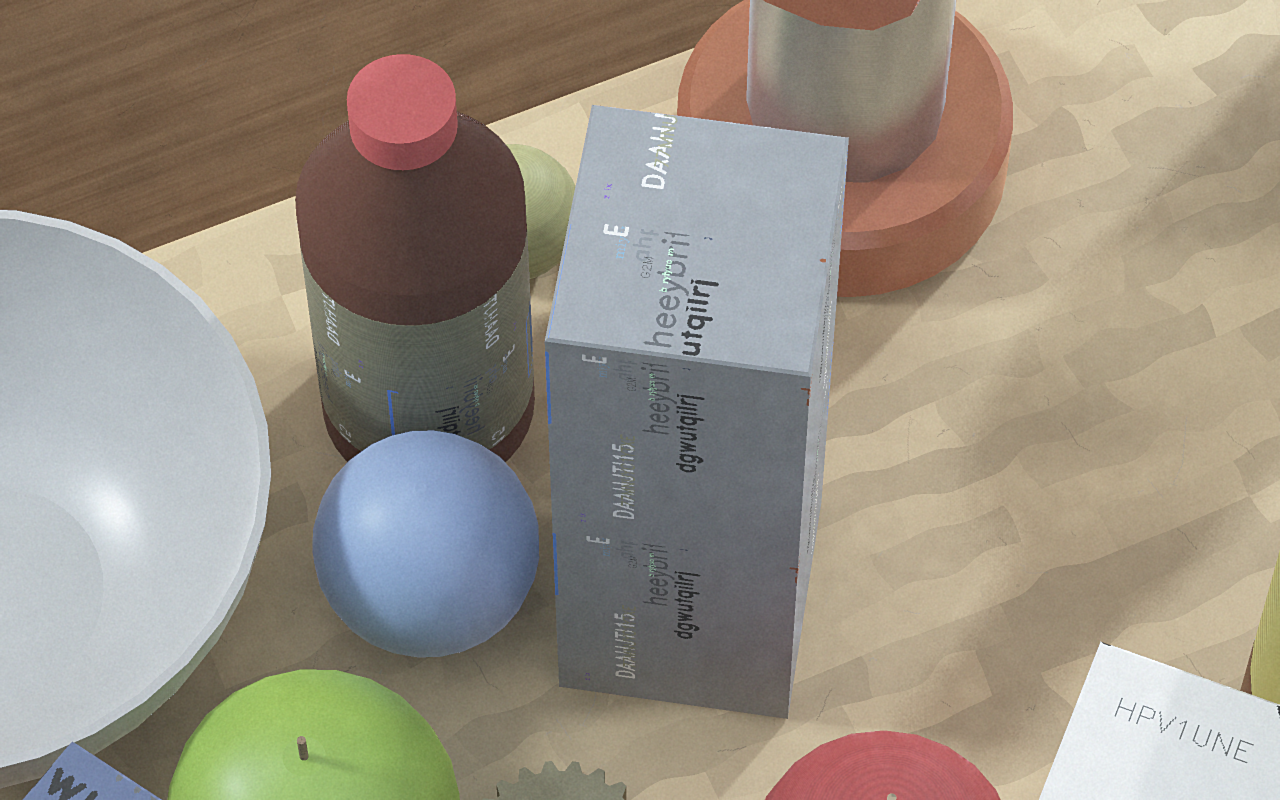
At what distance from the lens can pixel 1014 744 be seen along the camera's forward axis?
1189 millimetres

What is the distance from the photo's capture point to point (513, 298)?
1.17m

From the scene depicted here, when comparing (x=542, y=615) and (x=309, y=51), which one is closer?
(x=542, y=615)

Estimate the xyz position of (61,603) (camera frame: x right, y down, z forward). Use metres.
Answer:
(-0.173, 0.061, 1.209)

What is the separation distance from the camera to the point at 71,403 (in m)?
1.23

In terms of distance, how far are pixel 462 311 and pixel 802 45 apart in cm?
13.5

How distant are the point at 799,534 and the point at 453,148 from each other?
0.479ft

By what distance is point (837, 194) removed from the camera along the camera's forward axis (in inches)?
41.46

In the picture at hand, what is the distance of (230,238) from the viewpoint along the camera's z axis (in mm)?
1281

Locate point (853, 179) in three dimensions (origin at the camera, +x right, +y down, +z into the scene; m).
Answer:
(0.066, -0.068, 1.248)

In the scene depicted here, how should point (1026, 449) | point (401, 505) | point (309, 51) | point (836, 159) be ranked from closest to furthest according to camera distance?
point (836, 159) < point (401, 505) < point (1026, 449) < point (309, 51)

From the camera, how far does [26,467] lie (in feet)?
4.04

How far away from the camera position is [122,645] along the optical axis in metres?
1.20

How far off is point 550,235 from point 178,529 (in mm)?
147

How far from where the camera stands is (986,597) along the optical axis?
1214 mm

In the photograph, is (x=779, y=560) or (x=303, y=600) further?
(x=303, y=600)

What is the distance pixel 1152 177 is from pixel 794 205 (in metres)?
0.27
